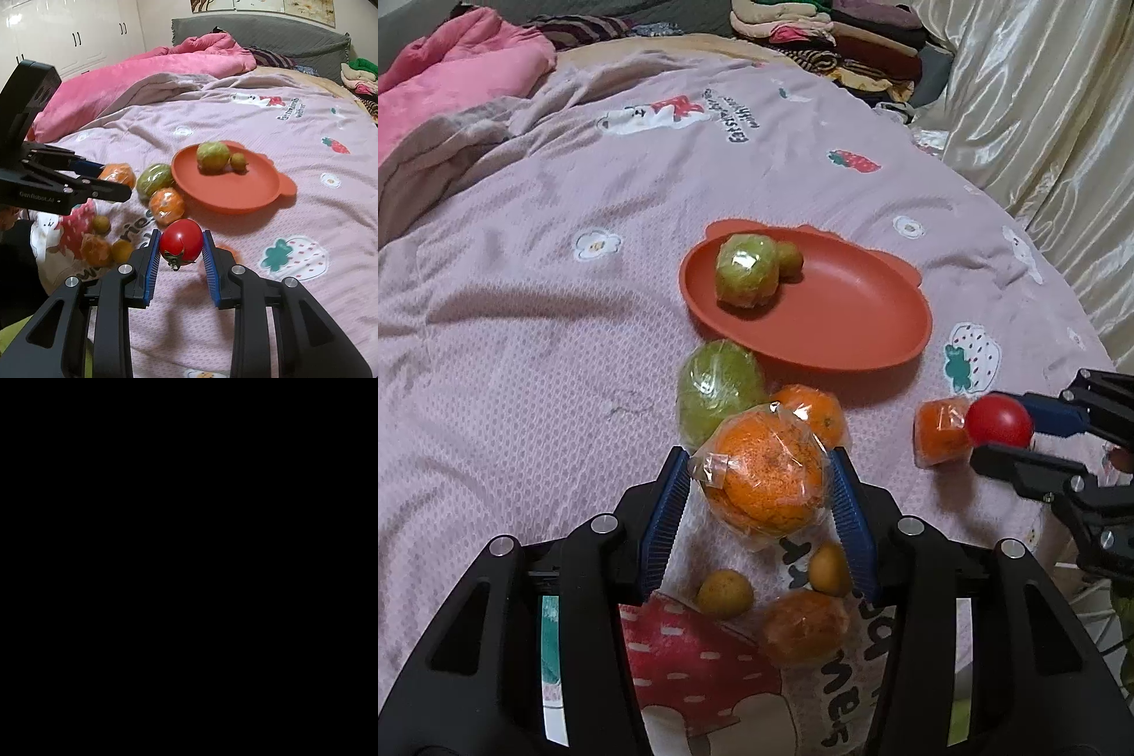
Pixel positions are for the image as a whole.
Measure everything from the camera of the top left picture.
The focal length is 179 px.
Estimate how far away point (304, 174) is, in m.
0.214
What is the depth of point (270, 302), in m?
0.061
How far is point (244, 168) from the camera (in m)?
0.250
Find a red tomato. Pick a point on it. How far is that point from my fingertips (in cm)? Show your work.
Where the fingertips would meet: at (182, 241), depth ≈ 12.9 cm
Red tomato: at (181, 243), depth ≈ 10.3 cm
Forward = object depth − fingertip depth = 10.3 − 12.9 = -2.6 cm
Right of the fingertips ≈ -0.1 cm
Down from the fingertips ≈ -0.6 cm
Distance = √(forward² + right² + down²) = √((-2.6)² + (-0.1)² + (-0.6)²) = 2.7 cm
